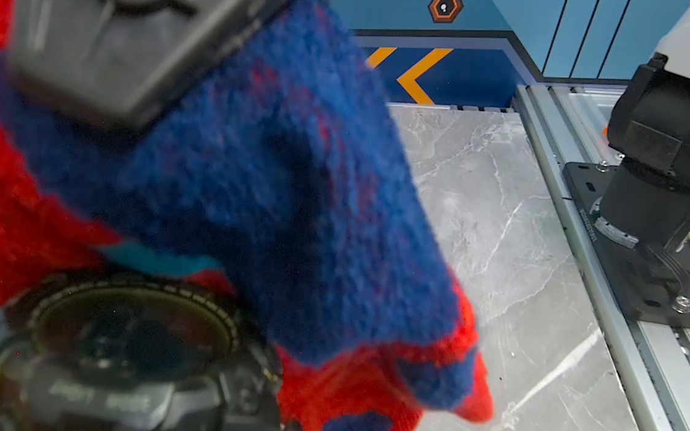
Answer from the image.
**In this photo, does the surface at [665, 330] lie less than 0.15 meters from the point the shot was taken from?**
no

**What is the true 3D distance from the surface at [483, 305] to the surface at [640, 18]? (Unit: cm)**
about 49.0 centimeters

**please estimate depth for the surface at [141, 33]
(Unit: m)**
about 0.049 meters

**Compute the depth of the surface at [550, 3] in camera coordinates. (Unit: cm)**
about 62.2 centimeters

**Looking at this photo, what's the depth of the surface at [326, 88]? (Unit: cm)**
about 6.3 centimeters

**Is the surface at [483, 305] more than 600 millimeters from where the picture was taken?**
no

